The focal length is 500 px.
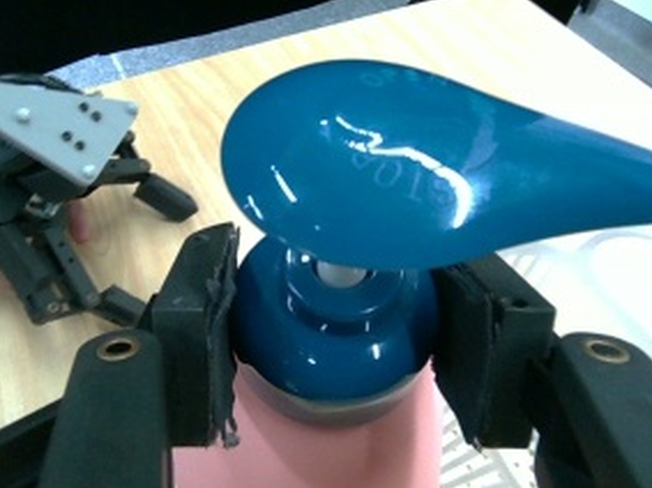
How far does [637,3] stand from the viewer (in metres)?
1.654

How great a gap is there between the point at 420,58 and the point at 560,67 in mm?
133

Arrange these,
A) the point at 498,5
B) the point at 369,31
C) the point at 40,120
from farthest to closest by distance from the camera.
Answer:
1. the point at 498,5
2. the point at 369,31
3. the point at 40,120

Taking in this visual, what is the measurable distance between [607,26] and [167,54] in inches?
57.14

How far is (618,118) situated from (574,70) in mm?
69

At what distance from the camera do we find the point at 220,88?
1.455 feet

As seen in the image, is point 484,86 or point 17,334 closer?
point 17,334

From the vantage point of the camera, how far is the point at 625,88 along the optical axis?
481mm

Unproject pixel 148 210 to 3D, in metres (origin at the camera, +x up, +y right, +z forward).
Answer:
(0.025, -0.131, 0.359)

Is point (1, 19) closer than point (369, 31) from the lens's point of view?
No

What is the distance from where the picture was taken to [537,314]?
0.234 ft

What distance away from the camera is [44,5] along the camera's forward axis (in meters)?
1.008

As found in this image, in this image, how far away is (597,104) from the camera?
18.31 inches

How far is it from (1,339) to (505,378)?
1.048ft

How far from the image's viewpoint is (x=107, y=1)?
1.071m

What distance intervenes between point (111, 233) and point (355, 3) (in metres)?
1.507

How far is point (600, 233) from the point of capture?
14.96 inches

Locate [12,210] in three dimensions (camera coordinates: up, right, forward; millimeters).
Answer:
(17, -160, 241)

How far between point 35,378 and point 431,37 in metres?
0.458

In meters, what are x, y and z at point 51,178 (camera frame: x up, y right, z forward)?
(0.033, -0.138, 0.240)

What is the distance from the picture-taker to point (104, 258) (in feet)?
1.094

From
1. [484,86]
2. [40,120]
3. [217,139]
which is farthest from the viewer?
[484,86]

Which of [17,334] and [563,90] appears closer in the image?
[17,334]
